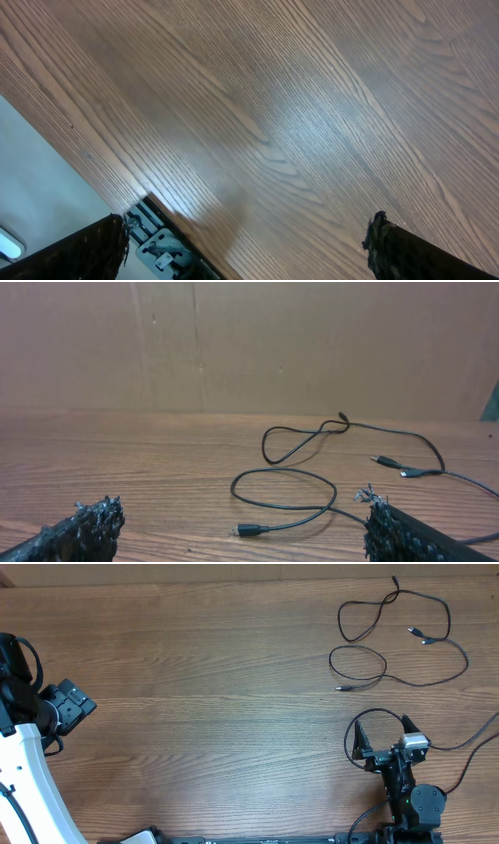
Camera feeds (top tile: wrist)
Need to align with the metal bracket at (163,251): what's my horizontal and vertical correction in centimetres? A rough figure will do. Use signs: + is right and down. Answer: -13, 25
In gripper-forward terms, how far away is the metal bracket at (163,251) from the tips in centimetres? A rough figure will do. Answer: 20
